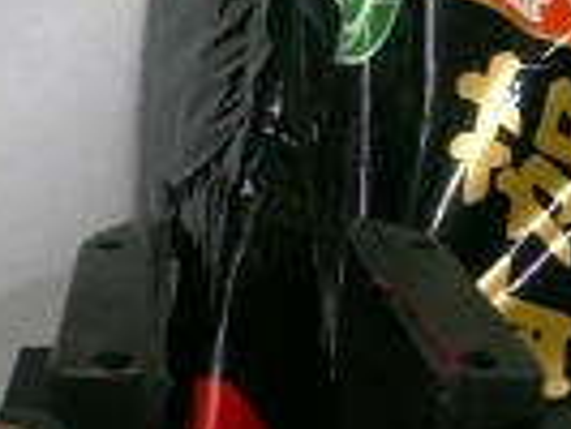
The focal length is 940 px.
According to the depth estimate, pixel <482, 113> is 4in from the camera.
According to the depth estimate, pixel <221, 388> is 3in from the camera.
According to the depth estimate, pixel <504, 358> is 3in from the camera.
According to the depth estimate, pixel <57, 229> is 5in from the camera.
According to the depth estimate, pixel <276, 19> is 4in from the camera.
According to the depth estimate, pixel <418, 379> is 3in from the camera.
